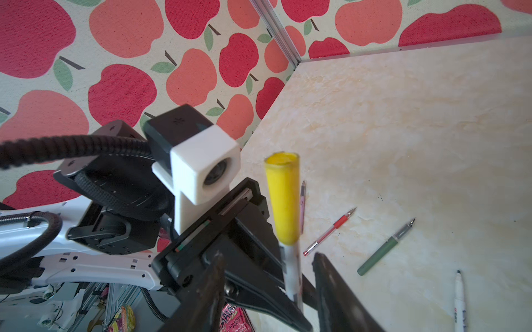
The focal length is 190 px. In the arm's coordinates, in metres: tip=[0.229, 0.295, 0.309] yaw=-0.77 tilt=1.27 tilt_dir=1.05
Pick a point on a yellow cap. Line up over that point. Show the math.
Yellow cap: at (283, 201)
Where the gripper would land: (306, 277)
Gap right in the image: about 0.032 m (measured parallel to the ground, though from here the point appears left of the landing spot)
Gap up in the image: about 0.009 m
Image right, in the arm's axes = (cos(yaw), sin(yaw)) = (cos(-0.77), sin(-0.77)) = (0.718, -0.696)
Image up, in the arm's axes = (-sin(yaw), cos(yaw)) = (0.696, 0.718)
Move = gap right * image right + gap up * image up = 0.032 * (0.718, -0.696) + 0.009 * (0.696, 0.718) = (0.029, -0.016) m
Goal = tip + move = (0.229, 0.295) + (0.029, -0.016) = (0.258, 0.279) m
Length of the move = sqrt(0.029^2 + (-0.016)^2) = 0.033 m
Lined up to begin with (within 0.02 m)? 0.033 >= 0.02, so no
